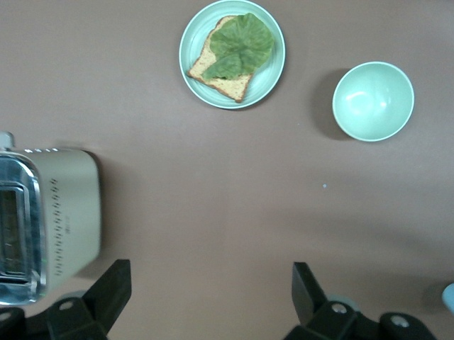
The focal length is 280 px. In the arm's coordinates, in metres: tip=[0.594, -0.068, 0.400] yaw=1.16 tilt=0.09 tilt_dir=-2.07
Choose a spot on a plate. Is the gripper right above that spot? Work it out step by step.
Plate: pixel (269, 69)
Where the gripper would land: (242, 187)
Error right in the picture: about 0.053 m
Error up in the picture: about 0.228 m
Picture right, in the arm's axes = (cos(yaw), sin(yaw)) = (cos(1.16), sin(1.16)) = (0.399, 0.917)
Picture up, in the arm's axes = (-sin(yaw), cos(yaw)) = (-0.917, 0.399)
Move = error right * picture right + error up * picture up = 0.053 * (0.399, 0.917) + 0.228 * (-0.917, 0.399) = (-0.188, 0.140) m
Goal = tip + move = (0.594, -0.068) + (-0.188, 0.140) = (0.406, 0.072) m
Distance to move = sqrt((-0.188)^2 + 0.140^2) = 0.234 m
Lined up (within 0.02 m)? 0.234 >= 0.02, so no
